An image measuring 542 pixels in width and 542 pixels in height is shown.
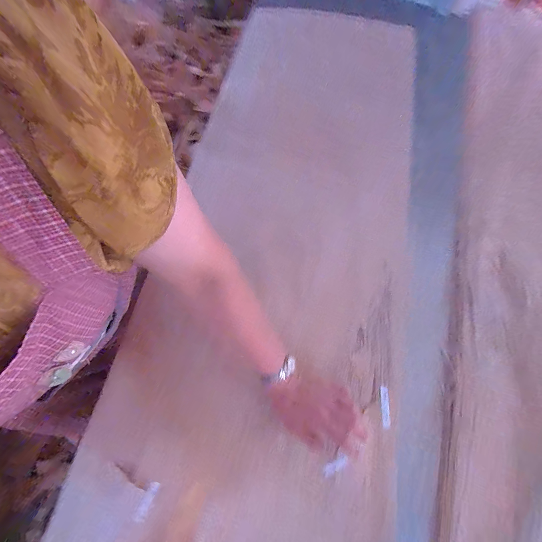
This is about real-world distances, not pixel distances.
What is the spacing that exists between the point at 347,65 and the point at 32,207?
0.331 meters

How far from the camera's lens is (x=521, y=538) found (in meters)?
0.406

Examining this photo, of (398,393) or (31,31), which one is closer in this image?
(31,31)

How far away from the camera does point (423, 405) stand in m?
0.478

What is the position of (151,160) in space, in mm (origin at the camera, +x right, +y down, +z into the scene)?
(-82, -75, 184)

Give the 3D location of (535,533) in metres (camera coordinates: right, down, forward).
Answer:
(0.398, 0.394, 0.405)

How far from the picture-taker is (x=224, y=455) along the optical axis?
457 mm

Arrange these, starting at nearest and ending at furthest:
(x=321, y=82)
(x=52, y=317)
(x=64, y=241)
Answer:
(x=64, y=241) → (x=52, y=317) → (x=321, y=82)

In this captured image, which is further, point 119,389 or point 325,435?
point 119,389

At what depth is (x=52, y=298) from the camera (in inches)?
7.47

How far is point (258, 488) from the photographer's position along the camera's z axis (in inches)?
17.03

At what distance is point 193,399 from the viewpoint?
49.4 cm

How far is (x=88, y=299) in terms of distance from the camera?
0.223 m

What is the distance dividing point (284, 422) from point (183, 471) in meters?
0.185

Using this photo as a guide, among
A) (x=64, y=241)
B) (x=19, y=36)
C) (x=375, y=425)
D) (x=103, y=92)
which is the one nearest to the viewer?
(x=19, y=36)

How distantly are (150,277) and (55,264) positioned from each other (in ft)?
1.109

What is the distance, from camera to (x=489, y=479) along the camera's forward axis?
437mm

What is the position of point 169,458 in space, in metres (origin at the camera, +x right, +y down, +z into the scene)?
(-0.171, 0.316, 0.454)

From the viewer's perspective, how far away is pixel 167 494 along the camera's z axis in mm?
425

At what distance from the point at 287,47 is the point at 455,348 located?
0.558 metres

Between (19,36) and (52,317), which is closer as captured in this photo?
(19,36)

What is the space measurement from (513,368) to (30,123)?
0.688 meters

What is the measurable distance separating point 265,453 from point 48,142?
19.36 inches
